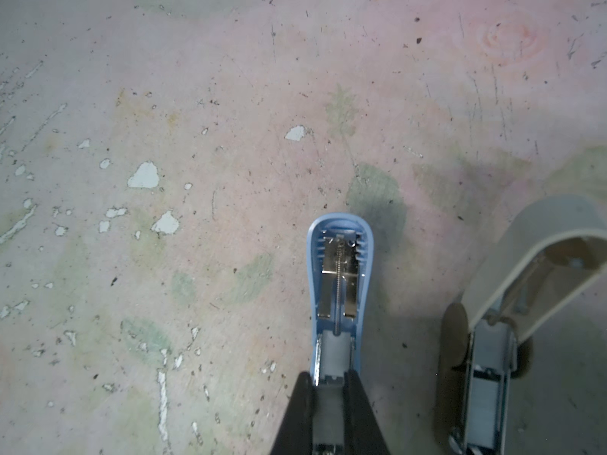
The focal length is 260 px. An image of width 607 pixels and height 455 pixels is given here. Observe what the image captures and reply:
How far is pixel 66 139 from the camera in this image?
0.194m

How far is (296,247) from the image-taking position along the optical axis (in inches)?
5.74

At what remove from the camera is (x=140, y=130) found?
0.605 ft

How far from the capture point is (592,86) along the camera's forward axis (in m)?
0.136

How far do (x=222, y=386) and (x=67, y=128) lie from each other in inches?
7.71

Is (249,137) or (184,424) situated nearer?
(184,424)

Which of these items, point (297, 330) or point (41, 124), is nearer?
point (297, 330)

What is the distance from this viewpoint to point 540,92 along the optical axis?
140 mm

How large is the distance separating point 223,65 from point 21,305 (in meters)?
0.190

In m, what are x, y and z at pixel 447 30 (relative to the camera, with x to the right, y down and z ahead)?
(0.092, -0.117, 0.160)

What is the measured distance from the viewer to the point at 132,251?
164mm

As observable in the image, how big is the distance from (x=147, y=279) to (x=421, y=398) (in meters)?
0.162

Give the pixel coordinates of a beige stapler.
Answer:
(538, 276)

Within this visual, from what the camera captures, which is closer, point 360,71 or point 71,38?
point 360,71

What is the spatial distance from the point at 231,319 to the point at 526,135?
191mm

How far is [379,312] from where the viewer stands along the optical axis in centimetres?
13.0

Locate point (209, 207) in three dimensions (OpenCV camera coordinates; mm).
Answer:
(-56, -10, 162)

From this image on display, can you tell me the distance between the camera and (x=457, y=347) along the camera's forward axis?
103 millimetres

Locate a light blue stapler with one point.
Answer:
(338,252)
